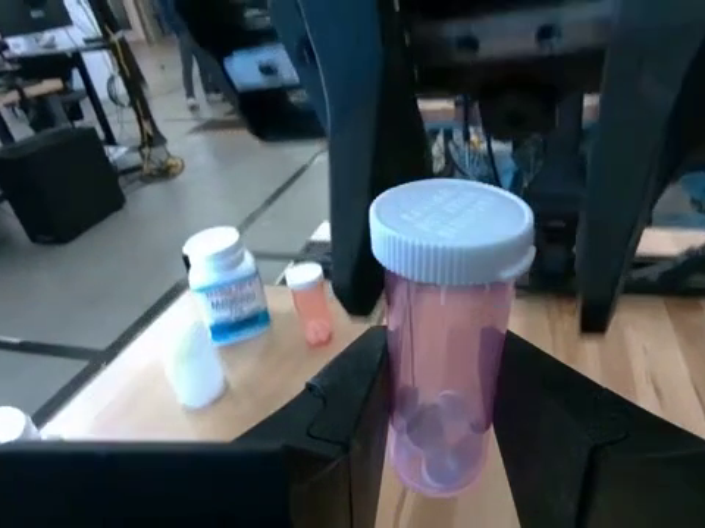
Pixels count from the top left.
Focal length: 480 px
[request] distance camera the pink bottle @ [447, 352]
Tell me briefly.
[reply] It's roughly 8.4 centimetres from the lens.
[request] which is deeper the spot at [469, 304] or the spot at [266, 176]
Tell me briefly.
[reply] My answer is the spot at [266, 176].
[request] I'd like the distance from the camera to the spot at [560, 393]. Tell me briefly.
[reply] Depth: 6.9 centimetres.
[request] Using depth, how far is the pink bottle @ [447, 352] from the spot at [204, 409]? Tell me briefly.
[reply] Roughly 28.8 centimetres.
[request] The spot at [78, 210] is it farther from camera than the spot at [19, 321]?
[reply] yes
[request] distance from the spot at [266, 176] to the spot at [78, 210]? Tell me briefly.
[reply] 124.7 centimetres or so.
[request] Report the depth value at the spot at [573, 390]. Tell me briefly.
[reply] It's about 7.0 centimetres away.
